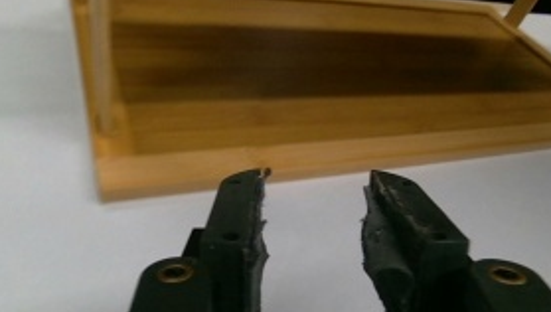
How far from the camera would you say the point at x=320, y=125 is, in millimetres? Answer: It's about 275 mm away.
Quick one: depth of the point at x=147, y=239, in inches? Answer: The depth is 7.5 in.
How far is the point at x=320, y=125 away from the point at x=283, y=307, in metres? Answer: That's roughly 0.128 m.
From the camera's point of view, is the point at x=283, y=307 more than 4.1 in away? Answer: yes
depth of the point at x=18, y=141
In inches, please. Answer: Looks like 8.4 in.
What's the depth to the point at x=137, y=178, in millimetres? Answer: Roughly 203 mm.
